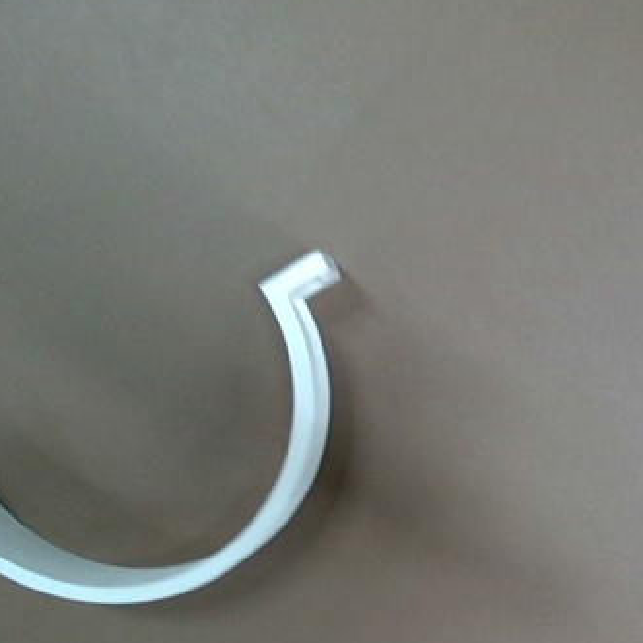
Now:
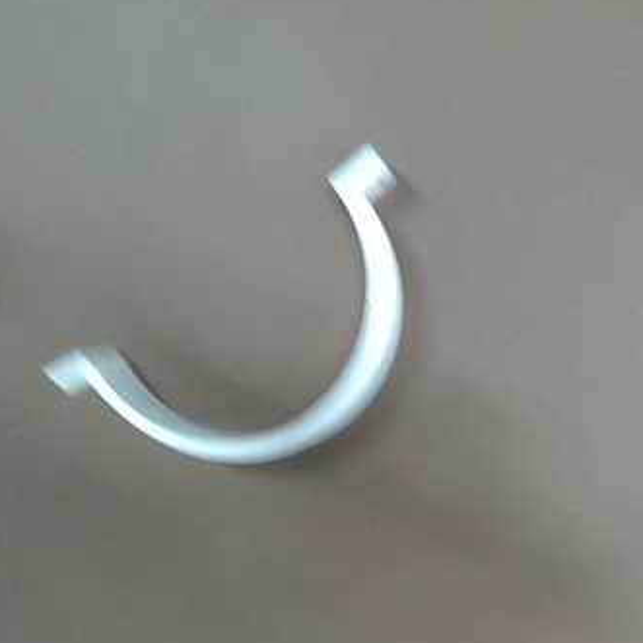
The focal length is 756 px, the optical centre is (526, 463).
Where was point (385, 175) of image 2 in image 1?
[328, 273]
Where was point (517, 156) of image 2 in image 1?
[495, 277]
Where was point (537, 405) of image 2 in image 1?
[478, 572]
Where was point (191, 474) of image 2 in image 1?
[33, 600]
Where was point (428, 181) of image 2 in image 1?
[381, 289]
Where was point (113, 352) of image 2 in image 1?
out of view
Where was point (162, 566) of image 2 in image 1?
out of view
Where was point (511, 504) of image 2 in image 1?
out of view
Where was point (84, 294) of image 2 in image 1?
out of view
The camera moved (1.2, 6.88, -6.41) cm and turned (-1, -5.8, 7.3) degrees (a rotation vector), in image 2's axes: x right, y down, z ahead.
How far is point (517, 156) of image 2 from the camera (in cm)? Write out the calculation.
Match in image 1: (495, 277)
Lens distortion: small
Without the rotation = (495, 277) rotated by (1, 5.8, -7.3) degrees = (547, 264)
Parallax in y = 264 − 156 = 108 px
Pixels from centre = 264 − 463 = -199 px
Depth = (focal length × move down − pixels from centre × move ahead) ÷ parallax = (756 × 6.88 − (-199) × (-6.41)) ÷ 108 = (5201.28 − 1275.59) ÷ 108 = 3925.69 ÷ 108 = 36.3 cm
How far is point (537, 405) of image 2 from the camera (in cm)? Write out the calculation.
Match in image 1: (478, 572)
Lens distortion: small
Without the rotation = (478, 572) rotated by (1, 5.8, -7.3) degrees = (568, 559)
Parallax in y = 559 − 405 = 154 px
Pixels from centre = 559 − 463 = 96 px
Depth = (focal length × move down − pixels from centre × move ahead) ÷ parallax = (756 × 6.88 − 96 × (-6.41)) ÷ 154 = (5201.28 − (-615.36)) ÷ 154 = 5816.64 ÷ 154 = 37.8 cm
